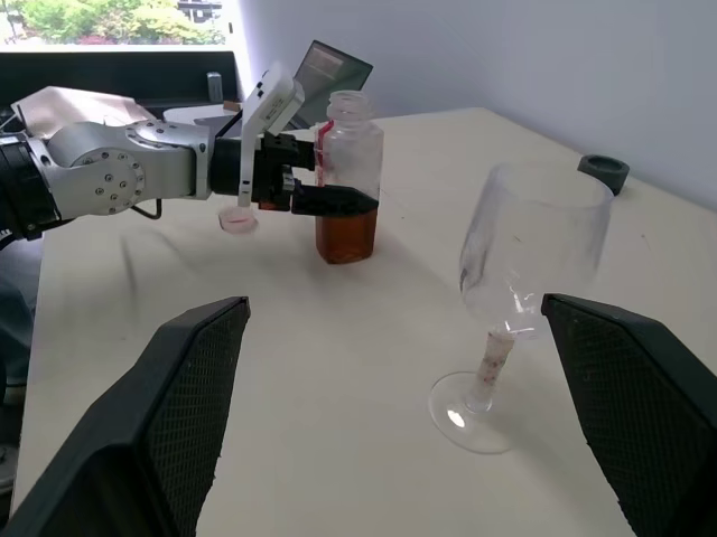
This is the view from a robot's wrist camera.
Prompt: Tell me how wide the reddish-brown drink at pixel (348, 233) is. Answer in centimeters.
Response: 5.5

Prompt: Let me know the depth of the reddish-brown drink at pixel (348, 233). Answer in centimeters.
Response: 40.7

